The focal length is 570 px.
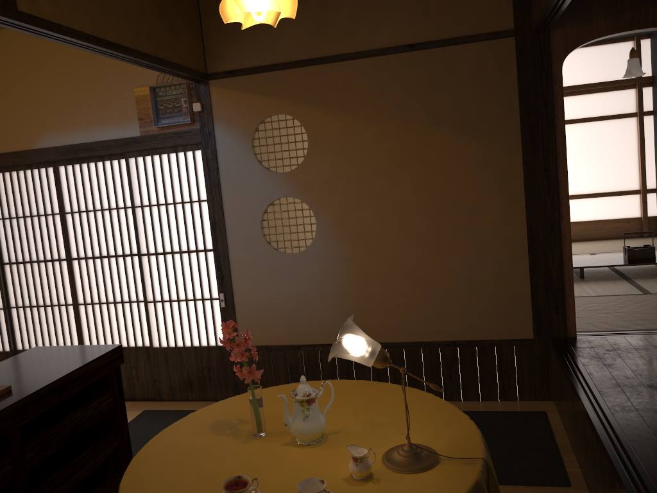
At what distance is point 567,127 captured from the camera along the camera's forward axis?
1148 cm

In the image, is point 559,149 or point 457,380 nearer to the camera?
point 559,149

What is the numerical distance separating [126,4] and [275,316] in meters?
2.32

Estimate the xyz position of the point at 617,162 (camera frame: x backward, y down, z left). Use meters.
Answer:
(-11.34, -1.35, -5.77)

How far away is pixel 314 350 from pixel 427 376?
2.77ft

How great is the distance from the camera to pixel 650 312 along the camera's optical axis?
165 inches

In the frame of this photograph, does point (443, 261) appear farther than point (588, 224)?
No

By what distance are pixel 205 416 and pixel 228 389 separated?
2.03 m

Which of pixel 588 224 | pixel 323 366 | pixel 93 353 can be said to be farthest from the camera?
pixel 588 224

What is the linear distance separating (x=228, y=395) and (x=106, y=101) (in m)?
2.46

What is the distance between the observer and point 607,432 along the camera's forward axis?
2.52 m

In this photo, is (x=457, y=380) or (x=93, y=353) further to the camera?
(x=457, y=380)

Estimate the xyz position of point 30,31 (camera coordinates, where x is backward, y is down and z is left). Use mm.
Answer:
(-2540, -888, 1331)

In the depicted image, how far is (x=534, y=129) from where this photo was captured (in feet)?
12.1

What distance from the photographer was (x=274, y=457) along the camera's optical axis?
80.8 inches

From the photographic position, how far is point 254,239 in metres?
4.23

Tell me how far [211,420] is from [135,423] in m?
2.08

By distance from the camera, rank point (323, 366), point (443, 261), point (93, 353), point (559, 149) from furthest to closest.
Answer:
point (323, 366)
point (443, 261)
point (559, 149)
point (93, 353)

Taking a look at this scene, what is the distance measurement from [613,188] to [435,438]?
1084 cm

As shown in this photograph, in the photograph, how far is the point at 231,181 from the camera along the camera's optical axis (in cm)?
422

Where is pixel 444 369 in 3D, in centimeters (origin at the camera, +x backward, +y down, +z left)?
(-402, 98, -82)

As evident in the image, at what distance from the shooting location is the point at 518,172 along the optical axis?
12.3ft

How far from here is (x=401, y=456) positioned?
1921 mm
